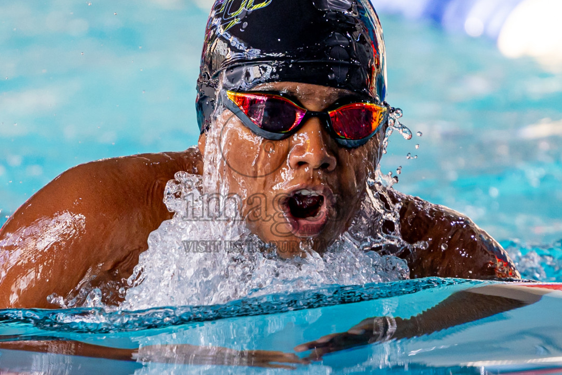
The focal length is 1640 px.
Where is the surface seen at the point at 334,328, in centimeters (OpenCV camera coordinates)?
(9, 24, 276)

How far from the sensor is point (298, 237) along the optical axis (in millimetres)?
3687

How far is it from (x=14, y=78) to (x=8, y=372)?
27.8 feet

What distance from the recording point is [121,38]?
1230 centimetres

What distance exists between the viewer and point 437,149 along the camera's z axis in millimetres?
9626

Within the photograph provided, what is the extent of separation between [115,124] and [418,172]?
6.76 feet

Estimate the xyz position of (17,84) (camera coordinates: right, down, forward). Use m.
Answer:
(-1.72, -0.67, 10.66)

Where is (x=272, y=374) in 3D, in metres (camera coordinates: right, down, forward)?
(-0.01, 0.28, 2.48)

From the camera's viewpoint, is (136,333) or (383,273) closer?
(136,333)

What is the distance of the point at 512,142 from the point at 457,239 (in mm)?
5327

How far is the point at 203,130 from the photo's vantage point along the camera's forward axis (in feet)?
13.3

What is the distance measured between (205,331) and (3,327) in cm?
38

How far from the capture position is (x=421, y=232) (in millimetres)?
4455

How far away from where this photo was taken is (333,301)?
3029mm

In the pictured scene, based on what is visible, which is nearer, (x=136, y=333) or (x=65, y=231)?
(x=136, y=333)

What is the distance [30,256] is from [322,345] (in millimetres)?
1122

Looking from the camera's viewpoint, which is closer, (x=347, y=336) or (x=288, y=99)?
(x=347, y=336)

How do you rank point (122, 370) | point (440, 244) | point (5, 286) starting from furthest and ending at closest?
point (440, 244), point (5, 286), point (122, 370)

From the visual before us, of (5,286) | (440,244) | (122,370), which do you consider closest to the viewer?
(122,370)

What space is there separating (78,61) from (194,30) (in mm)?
1953

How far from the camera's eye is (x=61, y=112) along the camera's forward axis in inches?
396

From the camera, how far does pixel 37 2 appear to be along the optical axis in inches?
510

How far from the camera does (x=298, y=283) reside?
3.78 m
